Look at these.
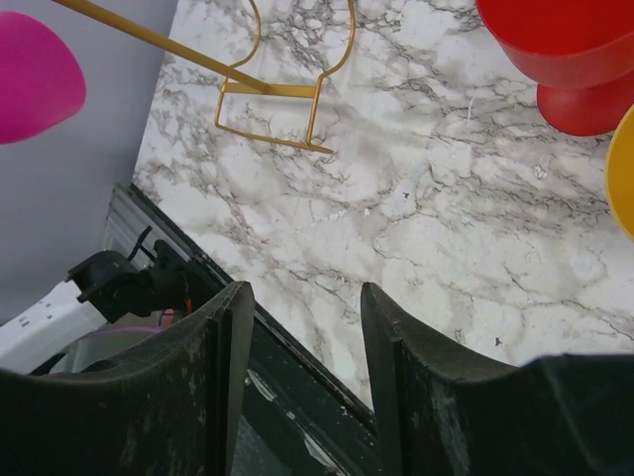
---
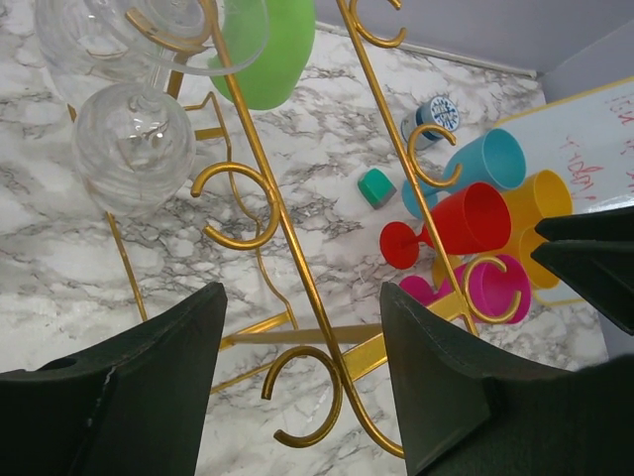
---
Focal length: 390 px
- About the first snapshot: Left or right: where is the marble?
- right
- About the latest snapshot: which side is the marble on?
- left
